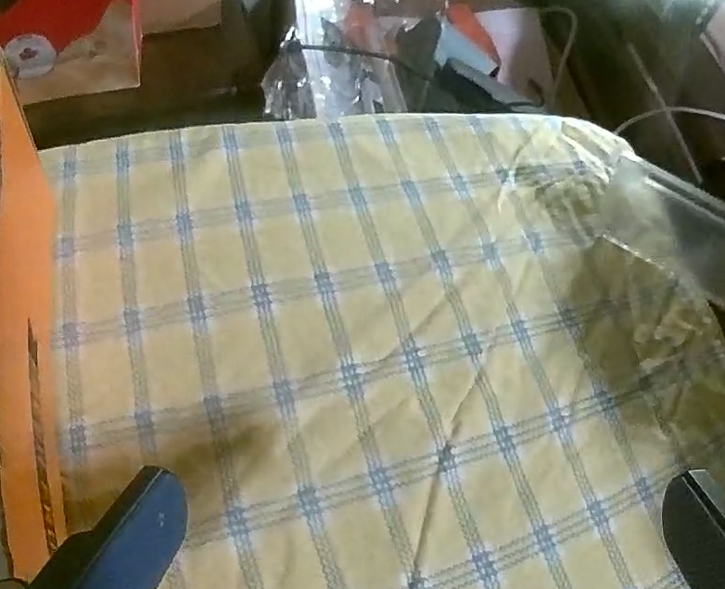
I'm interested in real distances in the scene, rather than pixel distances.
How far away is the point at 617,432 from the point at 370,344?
0.406 feet

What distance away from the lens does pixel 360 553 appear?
0.202m

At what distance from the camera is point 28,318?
17.3 centimetres

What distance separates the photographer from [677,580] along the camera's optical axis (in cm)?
20.9

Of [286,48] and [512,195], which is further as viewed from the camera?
[286,48]

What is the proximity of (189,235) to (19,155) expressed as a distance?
0.312 ft

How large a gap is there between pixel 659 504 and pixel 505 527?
0.266ft

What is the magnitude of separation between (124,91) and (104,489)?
0.482m

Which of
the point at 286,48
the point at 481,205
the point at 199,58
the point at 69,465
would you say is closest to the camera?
the point at 69,465

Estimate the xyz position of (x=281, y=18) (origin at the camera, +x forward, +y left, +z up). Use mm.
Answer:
(560, 92, 293)

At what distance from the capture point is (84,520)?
0.189 m

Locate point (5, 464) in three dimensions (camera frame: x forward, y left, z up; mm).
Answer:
(114, 87, -39)

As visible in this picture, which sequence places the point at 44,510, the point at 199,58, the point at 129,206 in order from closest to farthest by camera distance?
the point at 44,510, the point at 129,206, the point at 199,58

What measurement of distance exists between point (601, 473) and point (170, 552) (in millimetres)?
201

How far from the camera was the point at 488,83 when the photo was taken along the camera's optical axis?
1.916ft

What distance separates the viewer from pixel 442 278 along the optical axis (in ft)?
0.896

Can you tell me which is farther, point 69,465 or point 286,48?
point 286,48

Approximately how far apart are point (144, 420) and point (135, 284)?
2.49 inches

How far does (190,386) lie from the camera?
225mm

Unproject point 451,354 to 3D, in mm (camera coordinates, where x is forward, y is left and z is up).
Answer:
(253, -39, -27)

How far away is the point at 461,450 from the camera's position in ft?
0.755

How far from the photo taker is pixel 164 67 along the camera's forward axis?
1.894 feet

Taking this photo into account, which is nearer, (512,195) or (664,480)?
(664,480)
